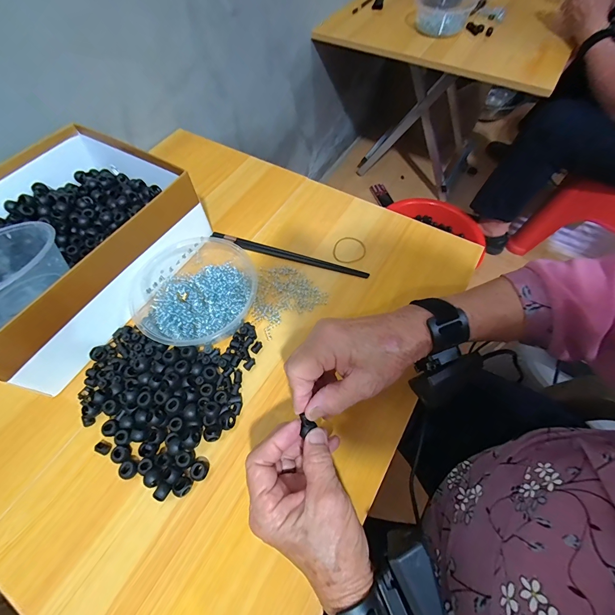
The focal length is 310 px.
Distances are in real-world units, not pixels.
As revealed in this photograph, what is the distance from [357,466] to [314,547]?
0.10 m

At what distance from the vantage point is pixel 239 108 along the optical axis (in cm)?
75.3

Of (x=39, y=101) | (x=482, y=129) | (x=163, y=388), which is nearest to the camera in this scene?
(x=163, y=388)

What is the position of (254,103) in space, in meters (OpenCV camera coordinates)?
(-0.135, -0.520, 0.793)

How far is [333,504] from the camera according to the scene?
0.23m

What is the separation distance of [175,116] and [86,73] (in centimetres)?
15.6

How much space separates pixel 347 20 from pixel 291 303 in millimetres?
942

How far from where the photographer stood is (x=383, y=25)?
86.5 centimetres

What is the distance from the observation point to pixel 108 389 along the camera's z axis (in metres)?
0.35

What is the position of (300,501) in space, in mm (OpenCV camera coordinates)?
(-6, 153, 246)

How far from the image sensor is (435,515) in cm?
37.4

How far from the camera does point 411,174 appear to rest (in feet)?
4.27

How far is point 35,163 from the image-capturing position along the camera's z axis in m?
0.43

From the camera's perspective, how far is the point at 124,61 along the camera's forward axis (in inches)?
19.36

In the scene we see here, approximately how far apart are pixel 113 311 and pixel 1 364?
11.4cm

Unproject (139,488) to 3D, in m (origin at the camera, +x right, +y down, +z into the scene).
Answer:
(-0.167, 0.180, 0.309)

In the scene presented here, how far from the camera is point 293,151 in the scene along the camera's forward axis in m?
1.05

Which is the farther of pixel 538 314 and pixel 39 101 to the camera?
pixel 39 101

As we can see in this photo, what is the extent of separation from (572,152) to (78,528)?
46.47 inches

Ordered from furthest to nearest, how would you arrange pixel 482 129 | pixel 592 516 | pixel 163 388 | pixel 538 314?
pixel 482 129, pixel 163 388, pixel 538 314, pixel 592 516

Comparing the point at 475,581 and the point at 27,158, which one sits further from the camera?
the point at 27,158

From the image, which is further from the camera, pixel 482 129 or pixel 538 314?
pixel 482 129

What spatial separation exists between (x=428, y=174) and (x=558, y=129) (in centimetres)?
55.5
